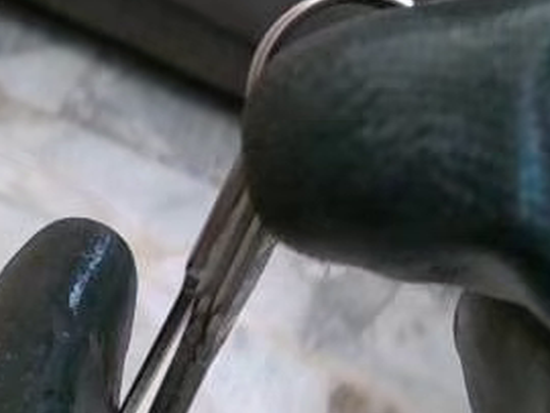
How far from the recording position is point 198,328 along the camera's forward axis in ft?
0.311

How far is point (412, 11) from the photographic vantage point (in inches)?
2.45

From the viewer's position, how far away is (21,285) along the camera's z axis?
8.3cm

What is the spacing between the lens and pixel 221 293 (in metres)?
0.091

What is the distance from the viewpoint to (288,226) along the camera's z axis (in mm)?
63

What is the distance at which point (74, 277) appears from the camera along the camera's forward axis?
0.087 m

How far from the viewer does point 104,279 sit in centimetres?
9.2

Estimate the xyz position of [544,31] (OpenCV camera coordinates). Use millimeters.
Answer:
(18, -12, 57)

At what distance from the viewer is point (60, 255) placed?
92 mm

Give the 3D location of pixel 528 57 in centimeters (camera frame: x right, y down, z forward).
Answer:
(1.7, -1.0, 5.7)

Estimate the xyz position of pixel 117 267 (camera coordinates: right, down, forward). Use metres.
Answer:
(-0.019, 0.007, 0.097)

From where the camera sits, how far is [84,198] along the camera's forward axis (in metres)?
1.230
